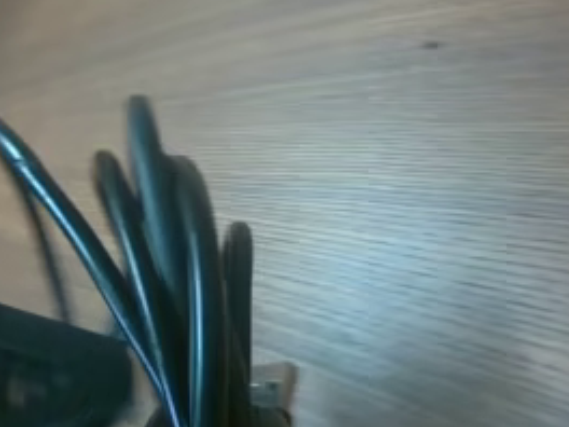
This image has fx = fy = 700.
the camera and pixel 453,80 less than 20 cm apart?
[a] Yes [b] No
b
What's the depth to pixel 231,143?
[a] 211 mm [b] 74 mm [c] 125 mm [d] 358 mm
d
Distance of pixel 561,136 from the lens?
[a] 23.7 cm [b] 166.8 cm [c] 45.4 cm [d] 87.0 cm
a
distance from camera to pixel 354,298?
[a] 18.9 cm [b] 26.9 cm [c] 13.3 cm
b
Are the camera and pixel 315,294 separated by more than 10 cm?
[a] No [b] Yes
b
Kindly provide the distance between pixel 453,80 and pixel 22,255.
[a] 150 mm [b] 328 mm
b
